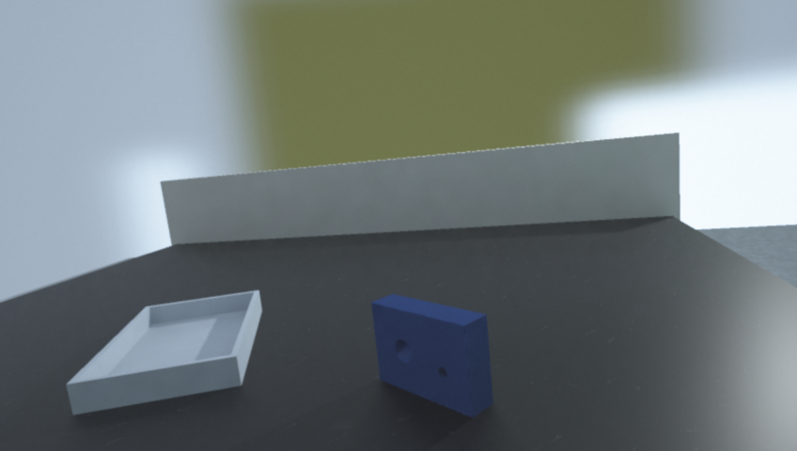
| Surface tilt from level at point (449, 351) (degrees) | 90 |
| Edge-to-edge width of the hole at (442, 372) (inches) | 0.3 |
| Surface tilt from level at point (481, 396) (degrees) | 90 |
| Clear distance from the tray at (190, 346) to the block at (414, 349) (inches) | 4.3 |
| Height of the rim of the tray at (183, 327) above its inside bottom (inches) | 0.8 |
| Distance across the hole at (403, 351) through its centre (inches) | 0.6 |
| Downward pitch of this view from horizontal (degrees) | 9 |
